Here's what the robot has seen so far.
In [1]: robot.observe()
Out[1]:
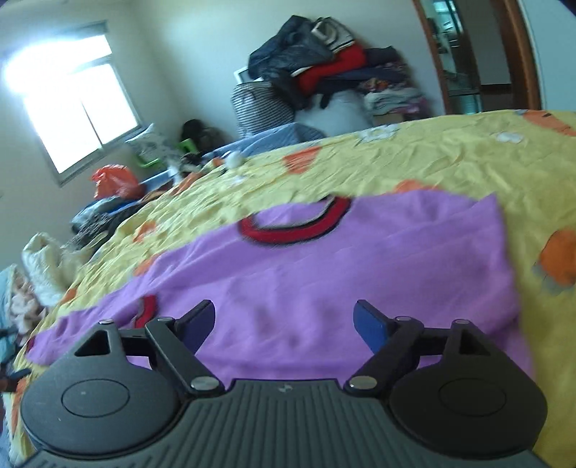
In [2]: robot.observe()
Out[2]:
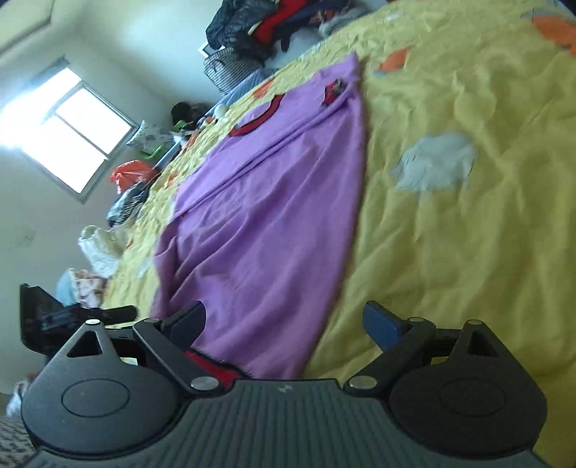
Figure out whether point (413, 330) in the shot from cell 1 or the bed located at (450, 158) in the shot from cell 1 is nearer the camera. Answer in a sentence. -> Weighing the bed located at (450, 158) in the shot from cell 1 against point (413, 330) in the shot from cell 1 for camera distance, the nearer is point (413, 330) in the shot from cell 1.
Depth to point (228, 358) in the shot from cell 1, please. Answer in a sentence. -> The depth of point (228, 358) in the shot from cell 1 is 22.3 cm.
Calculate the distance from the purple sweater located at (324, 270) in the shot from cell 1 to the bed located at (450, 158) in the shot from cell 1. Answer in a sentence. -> In the real scene, the purple sweater located at (324, 270) in the shot from cell 1 and the bed located at (450, 158) in the shot from cell 1 are separated by 28.1 cm, point to point.
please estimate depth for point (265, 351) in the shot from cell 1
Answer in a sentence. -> In camera coordinates, point (265, 351) in the shot from cell 1 has a depth of 21.5 cm.
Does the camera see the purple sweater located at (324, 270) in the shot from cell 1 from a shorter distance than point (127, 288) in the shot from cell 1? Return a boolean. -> True
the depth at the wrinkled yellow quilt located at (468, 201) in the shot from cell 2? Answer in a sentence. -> From where the picture was taken, the wrinkled yellow quilt located at (468, 201) in the shot from cell 2 is about 14.1 cm away.
